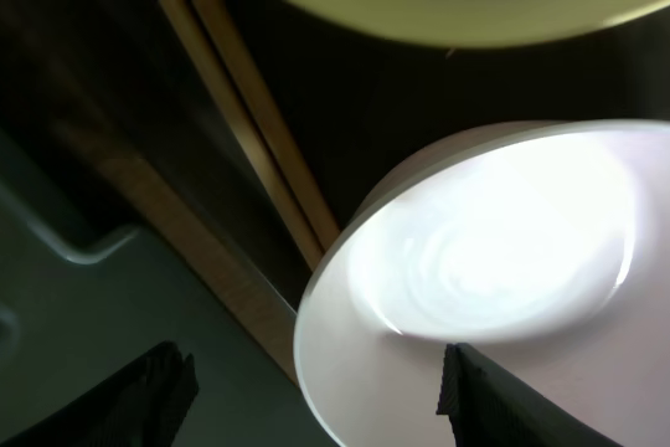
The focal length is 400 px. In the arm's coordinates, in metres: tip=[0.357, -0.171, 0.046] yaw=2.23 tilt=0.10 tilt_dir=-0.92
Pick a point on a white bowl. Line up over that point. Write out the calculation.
White bowl: pixel (598, 352)
Going straight down, the gripper lands at: (309, 333)
Offset right in the picture ≈ 0.096 m
Offset up in the picture ≈ -0.025 m
Picture right, in the arm's axes = (cos(yaw), sin(yaw)) = (cos(2.23), sin(2.23)) = (-0.612, 0.790)
Picture up, in the arm's axes = (-sin(yaw), cos(yaw)) = (-0.790, -0.612)
Move = offset right × picture right + offset up × picture up = 0.096 × (-0.612, 0.790) + (-0.025) × (-0.790, -0.612) = (-0.039, 0.091) m
New position = tip + move = (0.357, -0.171) + (-0.039, 0.091) = (0.318, -0.080) m
Length of the move = √((-0.039)² + 0.091²) = 0.099 m
Lined up before the move (within 0.02 m)? 0.099 ≥ 0.02, so no
